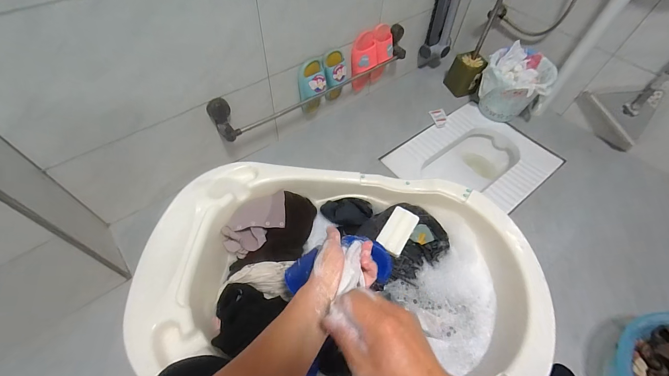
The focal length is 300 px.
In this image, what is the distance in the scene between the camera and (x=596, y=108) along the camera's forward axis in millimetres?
1162

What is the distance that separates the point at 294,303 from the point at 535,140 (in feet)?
4.066

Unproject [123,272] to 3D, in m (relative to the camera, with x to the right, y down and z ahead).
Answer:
(-0.564, 0.226, 0.808)

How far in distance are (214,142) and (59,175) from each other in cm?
38.5

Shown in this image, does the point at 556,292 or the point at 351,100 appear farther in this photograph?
the point at 351,100

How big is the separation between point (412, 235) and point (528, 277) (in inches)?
10.26

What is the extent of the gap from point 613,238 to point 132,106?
1404mm

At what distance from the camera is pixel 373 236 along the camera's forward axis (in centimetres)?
78.6

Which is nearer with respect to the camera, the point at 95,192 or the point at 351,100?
the point at 95,192

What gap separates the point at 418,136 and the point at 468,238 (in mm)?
529

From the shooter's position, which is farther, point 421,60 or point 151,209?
point 421,60

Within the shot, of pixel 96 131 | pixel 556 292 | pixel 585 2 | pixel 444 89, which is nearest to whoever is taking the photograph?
pixel 96 131

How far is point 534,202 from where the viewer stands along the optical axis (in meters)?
1.036

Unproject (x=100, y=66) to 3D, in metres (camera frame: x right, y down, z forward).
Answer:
(-0.482, -0.250, 0.623)

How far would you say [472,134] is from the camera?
128.1cm

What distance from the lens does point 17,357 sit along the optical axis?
0.692 metres

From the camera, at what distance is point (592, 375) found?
727 mm

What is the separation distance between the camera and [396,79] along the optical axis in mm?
1304

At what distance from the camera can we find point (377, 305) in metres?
0.293

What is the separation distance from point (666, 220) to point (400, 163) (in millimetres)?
829

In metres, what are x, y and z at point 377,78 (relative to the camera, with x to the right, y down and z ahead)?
(0.182, -0.466, 1.287)

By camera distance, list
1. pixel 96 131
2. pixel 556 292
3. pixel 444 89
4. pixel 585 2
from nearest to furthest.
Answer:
pixel 96 131 < pixel 556 292 < pixel 585 2 < pixel 444 89

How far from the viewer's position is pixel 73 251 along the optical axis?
0.678 m
